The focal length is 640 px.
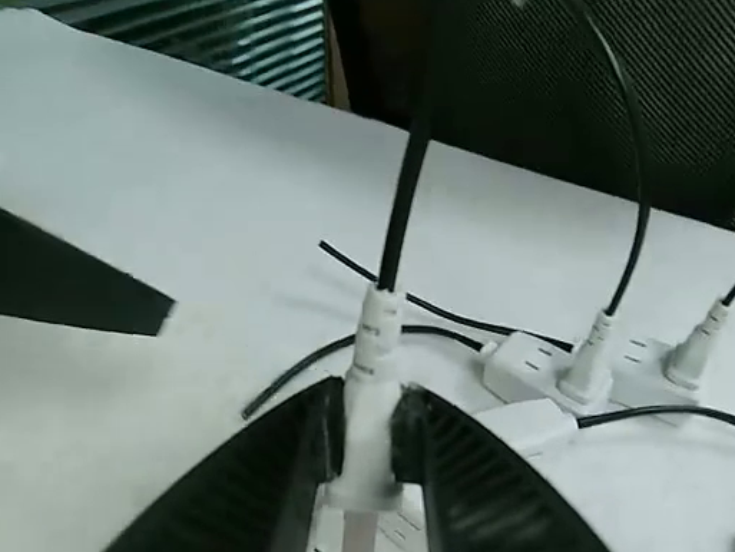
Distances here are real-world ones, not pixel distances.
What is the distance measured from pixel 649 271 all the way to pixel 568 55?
13.8 centimetres

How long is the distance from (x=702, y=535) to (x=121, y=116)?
1.442 feet

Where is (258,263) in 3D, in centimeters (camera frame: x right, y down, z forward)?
(-5.8, -0.7, 34.9)

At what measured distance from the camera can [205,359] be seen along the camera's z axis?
293mm

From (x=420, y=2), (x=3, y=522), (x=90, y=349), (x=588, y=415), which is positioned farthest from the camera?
(x=420, y=2)

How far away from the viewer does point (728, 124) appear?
0.384 m

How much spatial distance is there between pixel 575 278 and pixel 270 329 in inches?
6.63

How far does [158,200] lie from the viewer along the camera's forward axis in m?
0.392

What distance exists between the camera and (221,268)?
0.344 meters

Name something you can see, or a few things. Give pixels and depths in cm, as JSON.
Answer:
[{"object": "outlet strip", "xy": [558, 373], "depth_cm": 26.7}]

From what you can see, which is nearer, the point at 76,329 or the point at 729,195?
the point at 76,329

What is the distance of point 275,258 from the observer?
1.159ft

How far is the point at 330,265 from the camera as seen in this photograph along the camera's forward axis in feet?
1.152

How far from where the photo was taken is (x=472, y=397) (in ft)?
0.924

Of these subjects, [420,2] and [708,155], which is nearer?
[708,155]

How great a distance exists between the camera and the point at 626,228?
1.297 ft

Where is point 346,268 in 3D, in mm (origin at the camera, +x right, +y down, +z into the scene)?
(-12, -4, 349)

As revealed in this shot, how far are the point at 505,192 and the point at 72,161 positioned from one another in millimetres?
276
